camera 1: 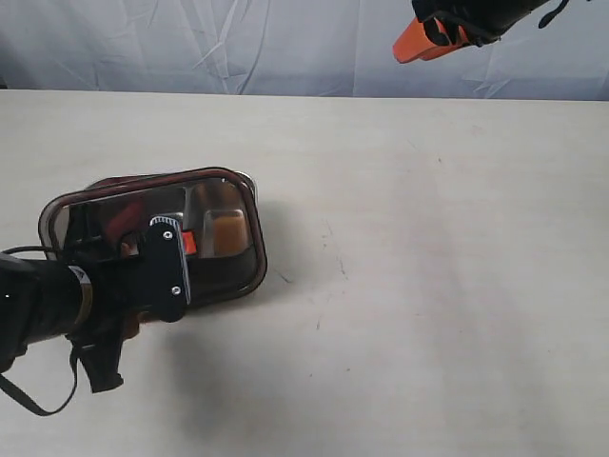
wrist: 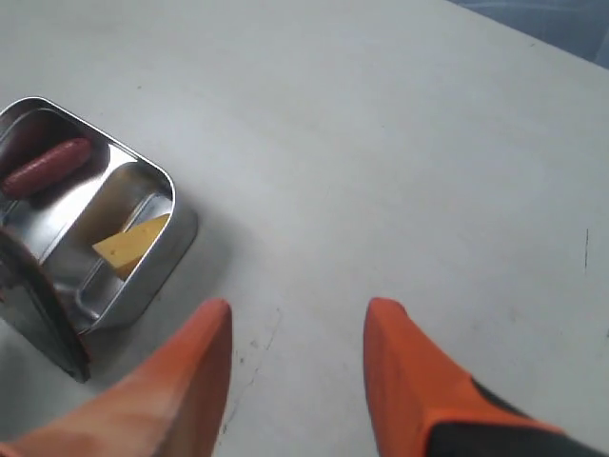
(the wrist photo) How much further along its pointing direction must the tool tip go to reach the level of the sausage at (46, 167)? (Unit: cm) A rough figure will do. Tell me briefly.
Approx. 33 centimeters.
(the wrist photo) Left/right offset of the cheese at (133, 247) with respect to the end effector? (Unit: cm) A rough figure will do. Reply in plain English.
13 centimeters to the left to line up with the cheese at (133, 247).
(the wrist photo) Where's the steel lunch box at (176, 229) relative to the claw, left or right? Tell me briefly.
Hmm, left.
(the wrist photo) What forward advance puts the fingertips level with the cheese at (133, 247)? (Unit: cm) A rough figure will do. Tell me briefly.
25 centimeters.
